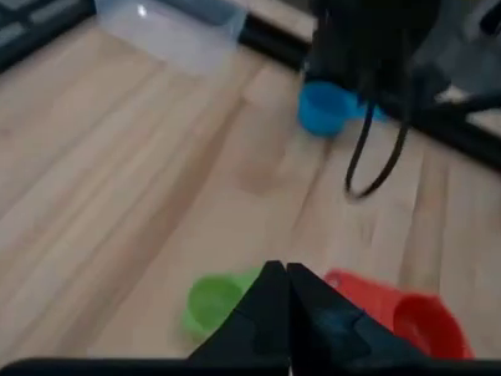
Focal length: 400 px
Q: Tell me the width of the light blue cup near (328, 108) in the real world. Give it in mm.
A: 70 mm, roughly.
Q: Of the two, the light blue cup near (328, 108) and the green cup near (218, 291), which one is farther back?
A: Looks like the light blue cup.
